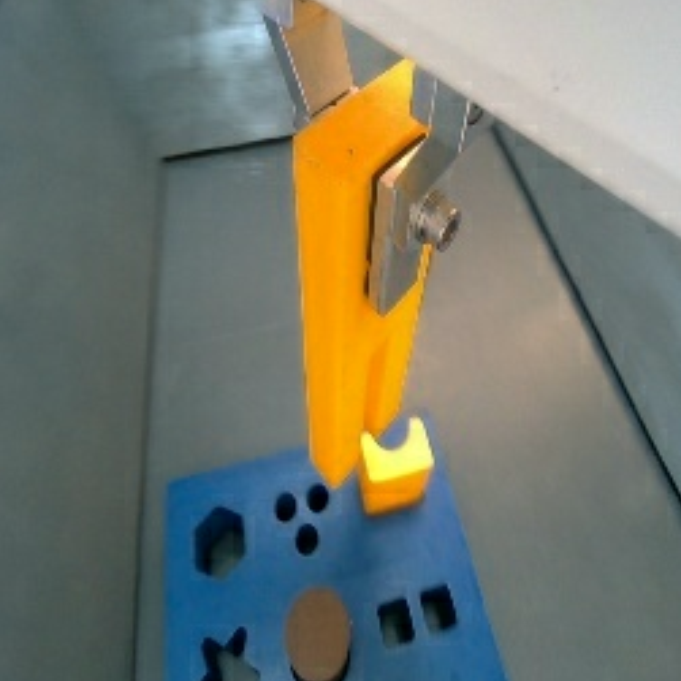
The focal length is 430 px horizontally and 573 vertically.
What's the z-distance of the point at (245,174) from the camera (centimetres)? 59.8 cm
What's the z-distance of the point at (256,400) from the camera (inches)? 17.3 in
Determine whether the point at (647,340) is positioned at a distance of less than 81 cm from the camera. Yep
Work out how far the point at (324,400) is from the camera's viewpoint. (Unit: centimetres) 17.6 cm
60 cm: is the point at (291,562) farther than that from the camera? Nope
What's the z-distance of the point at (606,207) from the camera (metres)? 0.509 m
